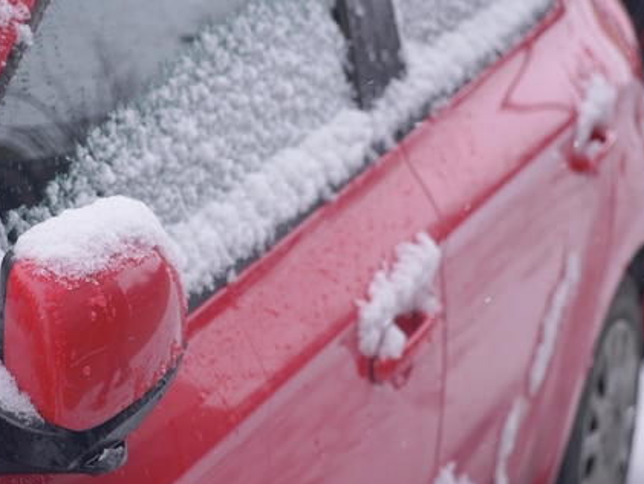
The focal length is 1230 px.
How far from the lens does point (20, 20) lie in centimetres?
124

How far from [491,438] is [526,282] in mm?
279

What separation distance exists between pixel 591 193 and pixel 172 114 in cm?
120

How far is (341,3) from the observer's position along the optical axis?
6.14 ft

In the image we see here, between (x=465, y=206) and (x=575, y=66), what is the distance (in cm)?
70

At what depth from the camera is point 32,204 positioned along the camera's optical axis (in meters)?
1.29

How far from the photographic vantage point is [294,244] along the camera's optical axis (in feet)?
5.29

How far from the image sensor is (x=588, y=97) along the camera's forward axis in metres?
2.48

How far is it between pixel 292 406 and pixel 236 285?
6.6 inches

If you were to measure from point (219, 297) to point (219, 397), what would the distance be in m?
0.13

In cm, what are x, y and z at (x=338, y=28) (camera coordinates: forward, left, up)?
(187, -3, 32)

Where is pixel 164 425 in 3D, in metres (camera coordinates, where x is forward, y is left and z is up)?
(1.34, 0.17, -0.20)

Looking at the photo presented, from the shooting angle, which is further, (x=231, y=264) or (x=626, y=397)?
(x=626, y=397)

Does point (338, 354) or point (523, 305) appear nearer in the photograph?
point (338, 354)

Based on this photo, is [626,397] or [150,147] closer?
[150,147]

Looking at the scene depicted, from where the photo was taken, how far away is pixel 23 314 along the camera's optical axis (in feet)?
3.36

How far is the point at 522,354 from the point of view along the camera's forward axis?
7.24ft

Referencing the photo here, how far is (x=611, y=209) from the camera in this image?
258 cm

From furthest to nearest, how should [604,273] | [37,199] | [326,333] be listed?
[604,273] → [326,333] → [37,199]

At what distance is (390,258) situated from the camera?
5.76 ft

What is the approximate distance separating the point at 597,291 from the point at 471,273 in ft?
2.22

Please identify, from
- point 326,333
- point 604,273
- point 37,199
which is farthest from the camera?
point 604,273

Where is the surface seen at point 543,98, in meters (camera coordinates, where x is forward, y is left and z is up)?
(2.33, -0.42, 0.27)
